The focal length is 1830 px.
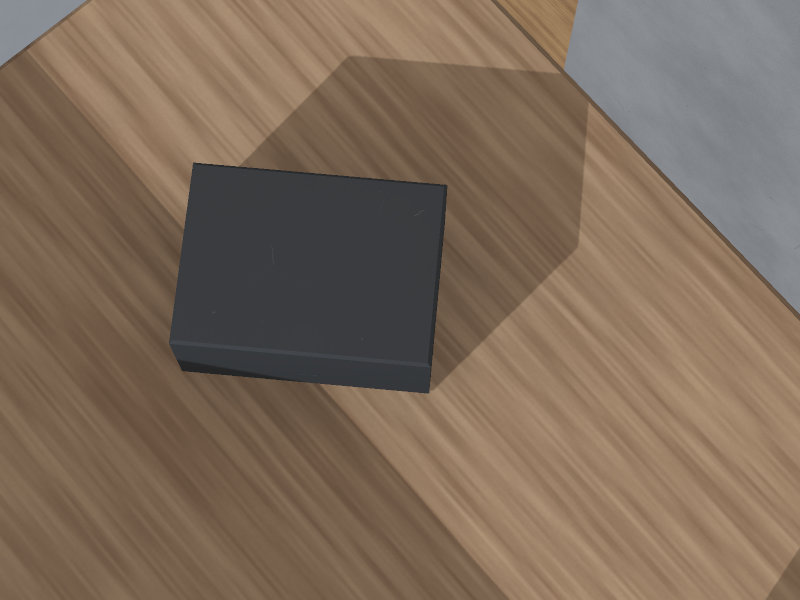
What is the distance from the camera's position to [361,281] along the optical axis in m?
0.447

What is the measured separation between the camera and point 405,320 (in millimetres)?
444

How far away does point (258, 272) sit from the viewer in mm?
447

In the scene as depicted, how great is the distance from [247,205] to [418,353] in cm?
5.7

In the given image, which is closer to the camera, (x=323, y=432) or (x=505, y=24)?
(x=323, y=432)

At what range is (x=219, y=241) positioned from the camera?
450 mm

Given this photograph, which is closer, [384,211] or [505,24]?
[384,211]

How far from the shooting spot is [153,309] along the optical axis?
47.5 centimetres

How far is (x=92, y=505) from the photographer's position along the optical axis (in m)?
0.461

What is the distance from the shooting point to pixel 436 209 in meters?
0.452

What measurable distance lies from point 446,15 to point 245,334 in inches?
4.48

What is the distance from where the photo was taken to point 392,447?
0.465m

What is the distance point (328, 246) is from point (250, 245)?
1.9 cm

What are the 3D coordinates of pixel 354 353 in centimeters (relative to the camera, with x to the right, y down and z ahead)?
(-1.1, 1.3, 44.2)

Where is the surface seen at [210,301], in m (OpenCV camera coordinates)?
(-0.046, 0.000, 0.445)

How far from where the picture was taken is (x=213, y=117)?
0.490 meters

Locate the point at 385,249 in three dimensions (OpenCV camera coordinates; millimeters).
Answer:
(-4, -12, 449)

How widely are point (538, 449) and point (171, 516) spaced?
94 millimetres

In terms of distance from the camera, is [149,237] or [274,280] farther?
[149,237]

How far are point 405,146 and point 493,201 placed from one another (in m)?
0.028
